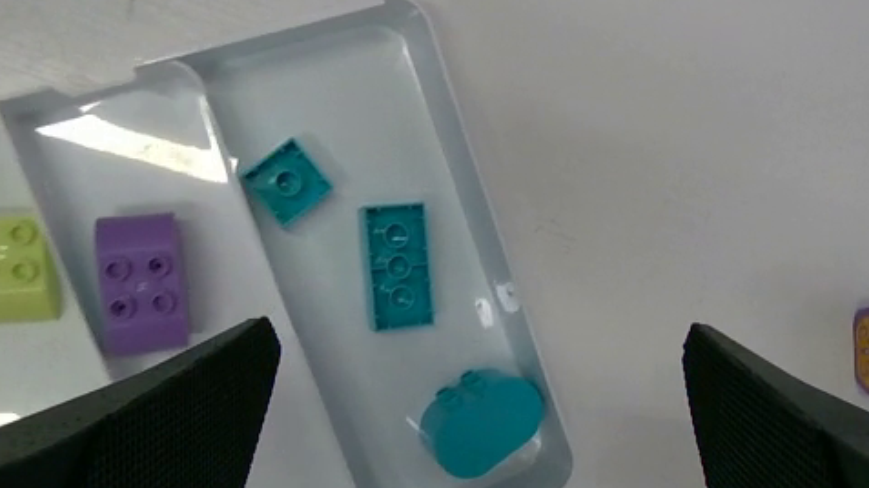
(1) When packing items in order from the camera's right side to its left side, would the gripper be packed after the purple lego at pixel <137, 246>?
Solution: no
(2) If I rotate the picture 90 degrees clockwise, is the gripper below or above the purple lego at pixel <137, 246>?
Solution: below
